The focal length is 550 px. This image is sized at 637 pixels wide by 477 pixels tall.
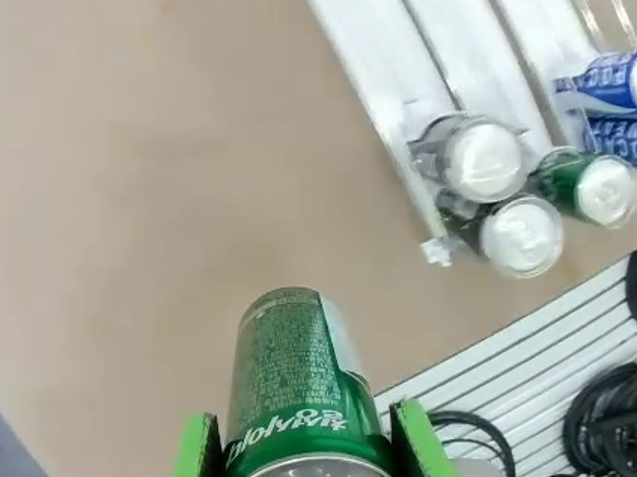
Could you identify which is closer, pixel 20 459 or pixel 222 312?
pixel 222 312

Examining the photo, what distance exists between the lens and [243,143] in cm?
46.1

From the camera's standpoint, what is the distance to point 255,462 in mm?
120

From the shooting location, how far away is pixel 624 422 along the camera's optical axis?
25.79 inches

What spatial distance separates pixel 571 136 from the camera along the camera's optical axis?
46.5cm

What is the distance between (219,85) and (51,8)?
0.582 ft

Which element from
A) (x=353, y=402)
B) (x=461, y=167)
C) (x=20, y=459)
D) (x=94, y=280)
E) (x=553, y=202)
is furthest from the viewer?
(x=20, y=459)

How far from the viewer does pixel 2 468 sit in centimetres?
146.2

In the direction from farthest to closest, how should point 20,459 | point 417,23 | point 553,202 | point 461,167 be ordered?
point 20,459, point 417,23, point 553,202, point 461,167

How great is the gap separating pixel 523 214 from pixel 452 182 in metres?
0.052

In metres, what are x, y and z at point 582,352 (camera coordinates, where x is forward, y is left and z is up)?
(0.680, -0.362, -0.153)

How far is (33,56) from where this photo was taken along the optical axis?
434 millimetres

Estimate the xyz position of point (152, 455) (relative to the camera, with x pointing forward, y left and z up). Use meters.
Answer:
(0.518, 0.172, -0.223)

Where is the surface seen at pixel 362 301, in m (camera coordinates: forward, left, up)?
(0.495, -0.040, -0.057)

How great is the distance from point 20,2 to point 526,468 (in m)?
0.853

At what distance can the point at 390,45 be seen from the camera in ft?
1.454

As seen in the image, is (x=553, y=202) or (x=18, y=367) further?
(x=18, y=367)

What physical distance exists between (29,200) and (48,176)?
0.102 ft

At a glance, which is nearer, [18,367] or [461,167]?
[461,167]

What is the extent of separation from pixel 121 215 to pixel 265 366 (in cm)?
34.5

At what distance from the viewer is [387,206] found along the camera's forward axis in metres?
0.479

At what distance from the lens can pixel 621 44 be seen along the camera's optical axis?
1.502 ft

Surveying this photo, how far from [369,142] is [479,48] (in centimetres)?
12.9
